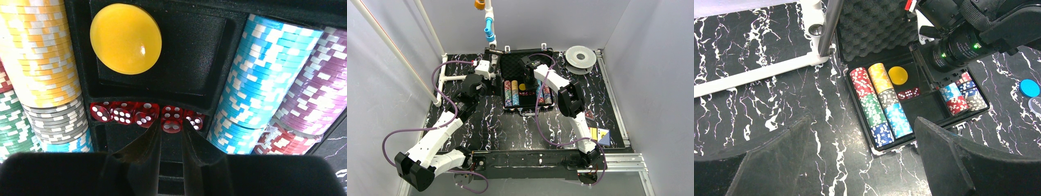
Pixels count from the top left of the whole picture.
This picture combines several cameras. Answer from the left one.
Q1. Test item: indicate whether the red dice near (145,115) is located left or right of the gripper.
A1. Left

